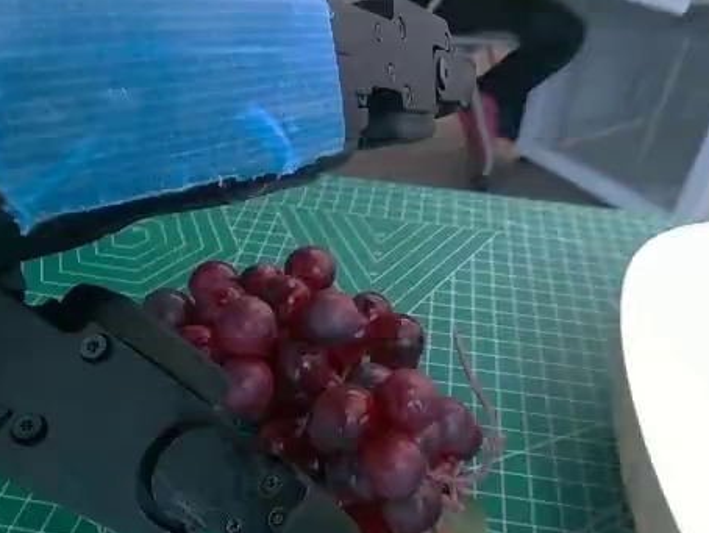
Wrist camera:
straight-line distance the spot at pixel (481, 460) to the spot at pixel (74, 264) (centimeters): 21.3
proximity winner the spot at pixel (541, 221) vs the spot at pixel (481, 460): spot at pixel (481, 460)
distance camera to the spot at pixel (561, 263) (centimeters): 33.2
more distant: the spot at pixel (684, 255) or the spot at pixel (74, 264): spot at pixel (74, 264)
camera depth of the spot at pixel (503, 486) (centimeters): 21.0
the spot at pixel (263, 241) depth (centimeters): 32.8
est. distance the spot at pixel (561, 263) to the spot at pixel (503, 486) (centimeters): 15.6
